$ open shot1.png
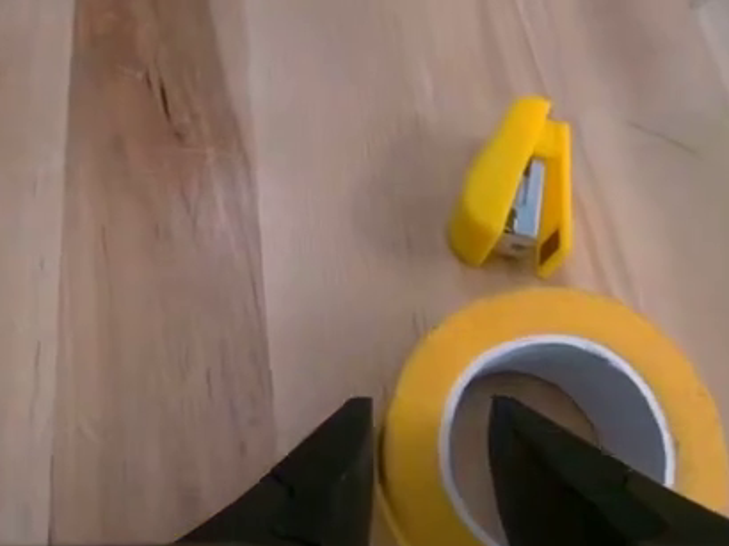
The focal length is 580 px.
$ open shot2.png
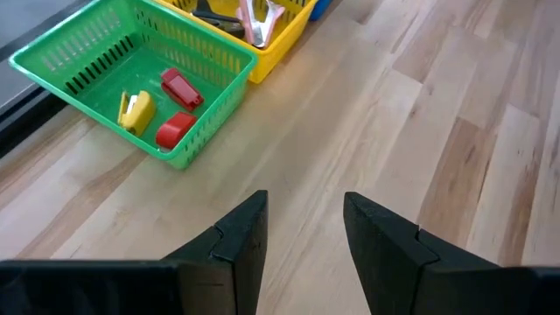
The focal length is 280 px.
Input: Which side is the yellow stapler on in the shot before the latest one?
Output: right
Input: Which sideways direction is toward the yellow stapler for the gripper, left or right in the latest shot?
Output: left
